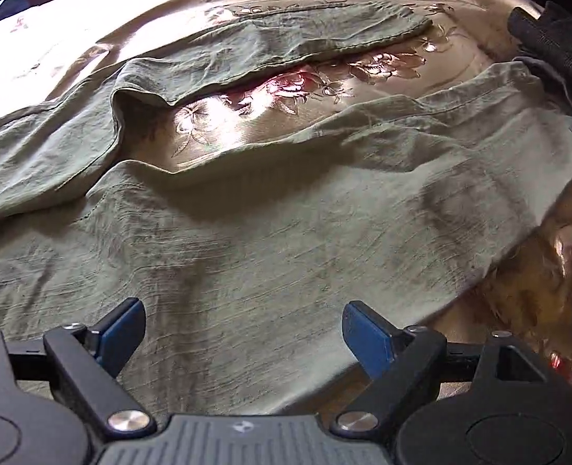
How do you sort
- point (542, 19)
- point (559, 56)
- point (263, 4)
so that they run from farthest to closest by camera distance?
point (263, 4), point (542, 19), point (559, 56)

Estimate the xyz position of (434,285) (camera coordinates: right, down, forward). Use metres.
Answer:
(0.078, 0.028, 0.192)

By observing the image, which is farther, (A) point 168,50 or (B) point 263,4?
(B) point 263,4

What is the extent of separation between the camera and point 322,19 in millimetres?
421

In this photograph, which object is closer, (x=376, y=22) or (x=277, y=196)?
(x=277, y=196)

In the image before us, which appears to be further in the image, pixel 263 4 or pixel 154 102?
pixel 263 4

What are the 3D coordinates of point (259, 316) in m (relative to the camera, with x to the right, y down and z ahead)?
(-0.013, 0.042, 0.192)

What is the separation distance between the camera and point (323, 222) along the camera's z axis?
0.23 m

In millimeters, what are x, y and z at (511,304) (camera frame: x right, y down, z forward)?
(131, 43, 196)

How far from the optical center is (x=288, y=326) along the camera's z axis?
0.613ft

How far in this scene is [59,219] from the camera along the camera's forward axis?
233 mm

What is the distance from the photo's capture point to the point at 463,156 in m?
0.25

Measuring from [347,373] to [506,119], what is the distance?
0.828 ft

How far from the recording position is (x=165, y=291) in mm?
195

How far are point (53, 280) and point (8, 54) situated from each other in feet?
1.96

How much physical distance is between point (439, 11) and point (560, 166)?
0.912 ft

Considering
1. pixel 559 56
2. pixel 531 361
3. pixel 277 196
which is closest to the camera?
pixel 531 361

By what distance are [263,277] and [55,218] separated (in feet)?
0.50

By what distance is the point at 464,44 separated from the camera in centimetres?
35.2

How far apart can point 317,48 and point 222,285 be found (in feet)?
0.90

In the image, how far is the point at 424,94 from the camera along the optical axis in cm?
31.4

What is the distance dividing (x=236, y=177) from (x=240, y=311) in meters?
0.09

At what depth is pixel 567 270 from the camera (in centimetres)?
20.6
